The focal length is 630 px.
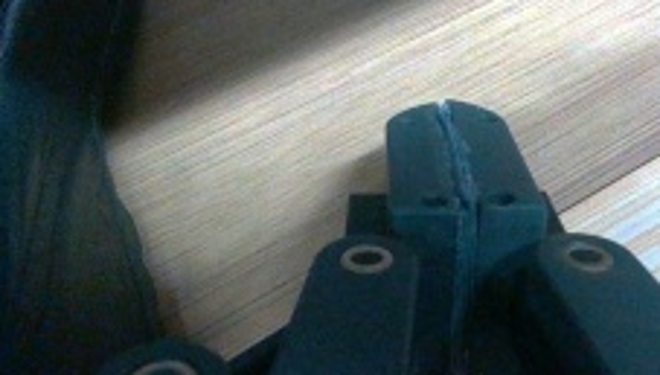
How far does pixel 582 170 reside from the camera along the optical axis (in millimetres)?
112

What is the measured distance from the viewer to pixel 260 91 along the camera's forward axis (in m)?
0.135

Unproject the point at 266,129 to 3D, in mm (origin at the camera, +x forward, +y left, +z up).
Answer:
(130, 13, 12)

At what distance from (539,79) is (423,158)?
5.1 cm

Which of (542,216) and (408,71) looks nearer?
(542,216)

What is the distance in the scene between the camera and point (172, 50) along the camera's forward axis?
145mm

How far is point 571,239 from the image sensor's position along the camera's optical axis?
0.073 metres

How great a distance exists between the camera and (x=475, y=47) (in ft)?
0.424

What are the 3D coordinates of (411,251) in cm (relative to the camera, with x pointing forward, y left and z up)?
(7.2, -0.9, -0.7)

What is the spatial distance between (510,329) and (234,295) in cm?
4.2

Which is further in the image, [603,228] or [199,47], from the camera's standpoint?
[199,47]

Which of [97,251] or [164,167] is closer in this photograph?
[97,251]

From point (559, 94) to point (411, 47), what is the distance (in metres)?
0.032

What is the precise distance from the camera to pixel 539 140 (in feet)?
0.381

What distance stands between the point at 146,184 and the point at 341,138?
40mm

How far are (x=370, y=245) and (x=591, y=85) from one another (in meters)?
0.070

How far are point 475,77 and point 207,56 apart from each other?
6.0 centimetres

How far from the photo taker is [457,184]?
0.078m

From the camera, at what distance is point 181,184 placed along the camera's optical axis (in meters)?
0.128

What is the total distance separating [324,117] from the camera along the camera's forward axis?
0.423 feet

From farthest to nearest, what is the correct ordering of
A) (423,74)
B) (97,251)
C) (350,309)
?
(423,74) > (97,251) > (350,309)

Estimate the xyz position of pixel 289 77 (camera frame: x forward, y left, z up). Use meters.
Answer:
(0.135, 0.009, 0.024)

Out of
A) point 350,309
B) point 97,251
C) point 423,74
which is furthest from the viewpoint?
point 423,74
